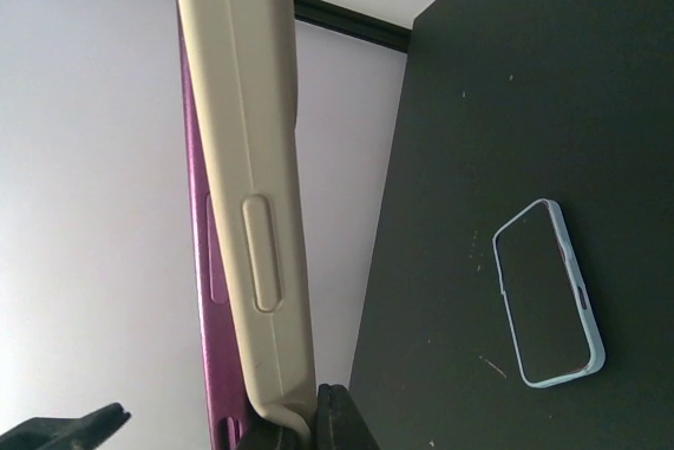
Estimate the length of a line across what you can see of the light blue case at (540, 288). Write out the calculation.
Actual size ~ 15.2 cm
Opposite edges: (518, 213), (568, 381)
Size in the image = sqrt((568 - 518)**2 + (381 - 213)**2) = 175 px
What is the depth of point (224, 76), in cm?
5.3
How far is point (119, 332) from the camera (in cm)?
72.0
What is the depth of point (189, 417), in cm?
75.0
